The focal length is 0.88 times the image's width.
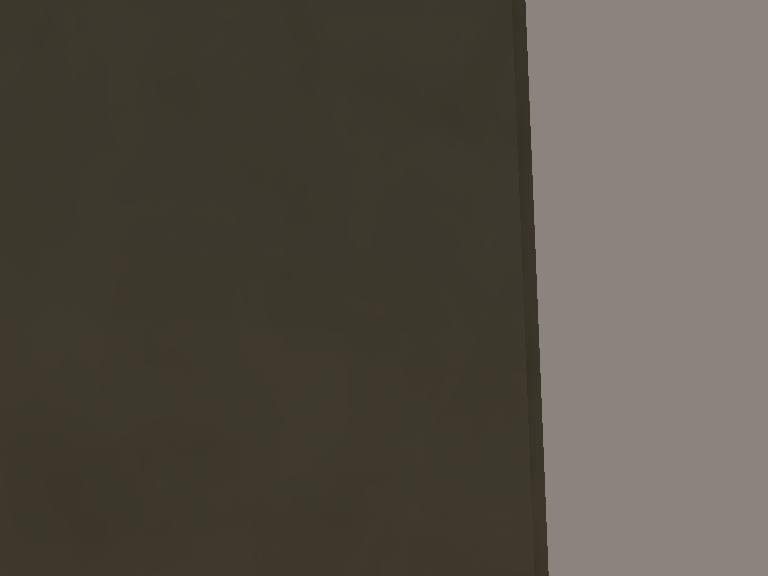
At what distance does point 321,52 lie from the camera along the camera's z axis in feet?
4.757

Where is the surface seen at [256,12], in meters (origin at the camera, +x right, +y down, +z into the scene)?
(-0.265, -0.572, 1.414)

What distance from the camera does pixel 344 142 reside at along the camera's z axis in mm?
1458

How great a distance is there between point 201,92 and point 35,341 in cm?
58.0

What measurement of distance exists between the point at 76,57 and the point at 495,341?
1.042 meters

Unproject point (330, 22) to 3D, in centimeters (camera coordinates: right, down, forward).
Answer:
(-11.4, -56.8, 145.8)

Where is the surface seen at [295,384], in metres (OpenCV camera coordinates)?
(-0.183, 0.200, 1.411)

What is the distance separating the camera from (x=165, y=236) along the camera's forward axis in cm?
134.9

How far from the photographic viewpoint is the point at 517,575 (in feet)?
5.041

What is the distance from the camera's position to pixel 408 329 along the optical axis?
4.868 ft

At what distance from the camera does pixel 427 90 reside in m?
1.515

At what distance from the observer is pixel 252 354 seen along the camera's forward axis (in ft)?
4.555

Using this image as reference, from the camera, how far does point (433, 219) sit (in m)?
1.509

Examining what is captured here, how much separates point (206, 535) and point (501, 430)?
0.667 metres

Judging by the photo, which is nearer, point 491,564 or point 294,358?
point 294,358

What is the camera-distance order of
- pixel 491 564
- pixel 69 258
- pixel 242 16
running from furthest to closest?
pixel 491 564 → pixel 242 16 → pixel 69 258

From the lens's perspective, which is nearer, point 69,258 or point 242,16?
point 69,258

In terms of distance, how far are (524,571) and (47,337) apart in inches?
44.42

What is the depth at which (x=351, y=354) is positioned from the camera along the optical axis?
56.94 inches

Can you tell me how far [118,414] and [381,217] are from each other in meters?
0.663

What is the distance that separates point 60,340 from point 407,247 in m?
0.718

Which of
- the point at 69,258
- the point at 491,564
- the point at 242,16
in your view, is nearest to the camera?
the point at 69,258

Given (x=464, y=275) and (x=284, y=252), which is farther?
(x=464, y=275)
